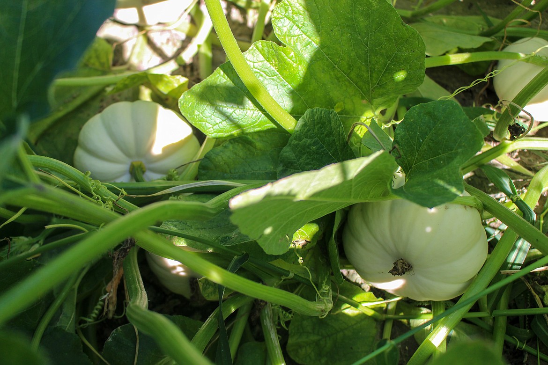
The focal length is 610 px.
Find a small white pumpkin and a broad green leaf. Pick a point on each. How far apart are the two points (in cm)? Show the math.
Small white pumpkin: pixel (416, 247), depth ≈ 75.0 cm
Broad green leaf: pixel (308, 198), depth ≈ 59.0 cm
Gap in the image plane ≈ 15.5 cm
Depth gap = 75.0 - 59.0 = 16.0 cm
Straight-line distance = sqrt(gap in the image plane^2 + depth gap^2) = sqrt(15.5^2 + 16.0^2) = 22.3 cm
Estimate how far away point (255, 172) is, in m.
0.836
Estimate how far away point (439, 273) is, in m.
0.761
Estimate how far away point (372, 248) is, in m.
0.786
